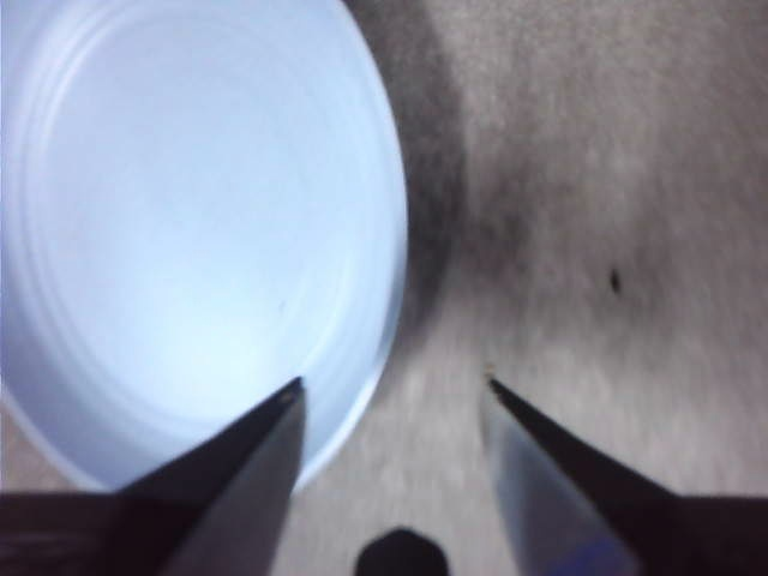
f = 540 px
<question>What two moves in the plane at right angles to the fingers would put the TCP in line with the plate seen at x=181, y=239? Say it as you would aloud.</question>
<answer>Left seven centimetres / up two centimetres.</answer>
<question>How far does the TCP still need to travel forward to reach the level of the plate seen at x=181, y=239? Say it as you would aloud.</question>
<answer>Seven centimetres.</answer>
